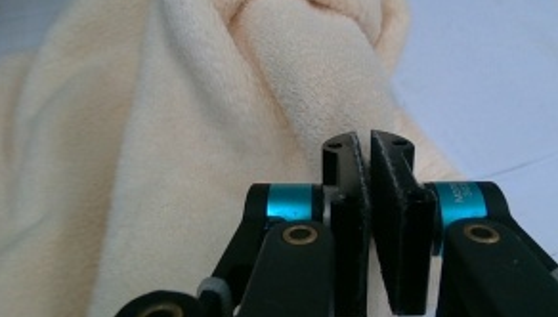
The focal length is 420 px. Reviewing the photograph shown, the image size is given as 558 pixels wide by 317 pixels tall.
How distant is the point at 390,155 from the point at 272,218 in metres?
0.031

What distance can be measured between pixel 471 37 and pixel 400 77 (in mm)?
88

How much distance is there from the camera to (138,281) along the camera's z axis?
0.550 ft

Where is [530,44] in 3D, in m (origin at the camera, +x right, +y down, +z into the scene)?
(0.216, -0.098, 0.334)

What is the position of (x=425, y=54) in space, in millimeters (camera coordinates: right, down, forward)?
(119, -85, 326)

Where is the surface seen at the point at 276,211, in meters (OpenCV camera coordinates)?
(0.000, 0.011, 0.086)

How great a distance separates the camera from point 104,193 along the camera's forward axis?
230 mm

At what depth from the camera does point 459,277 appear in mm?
63

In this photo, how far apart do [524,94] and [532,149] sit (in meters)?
0.055

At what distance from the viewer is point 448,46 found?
331mm

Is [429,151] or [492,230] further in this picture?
[429,151]

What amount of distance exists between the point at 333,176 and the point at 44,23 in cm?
33.0

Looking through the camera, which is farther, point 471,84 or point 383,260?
point 471,84

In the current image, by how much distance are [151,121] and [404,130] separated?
16.5cm

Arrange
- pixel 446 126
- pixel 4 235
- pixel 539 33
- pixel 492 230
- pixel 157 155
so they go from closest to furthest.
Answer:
pixel 492 230 → pixel 157 155 → pixel 4 235 → pixel 446 126 → pixel 539 33

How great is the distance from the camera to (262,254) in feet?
0.219

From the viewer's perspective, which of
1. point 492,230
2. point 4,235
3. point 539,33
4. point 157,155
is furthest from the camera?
point 539,33

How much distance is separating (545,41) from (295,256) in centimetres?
37.3

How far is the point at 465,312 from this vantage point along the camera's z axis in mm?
63

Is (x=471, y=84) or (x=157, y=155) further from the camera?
(x=471, y=84)

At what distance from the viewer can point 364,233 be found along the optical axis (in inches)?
3.31

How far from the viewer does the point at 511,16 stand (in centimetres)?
35.8

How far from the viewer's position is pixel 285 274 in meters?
0.062
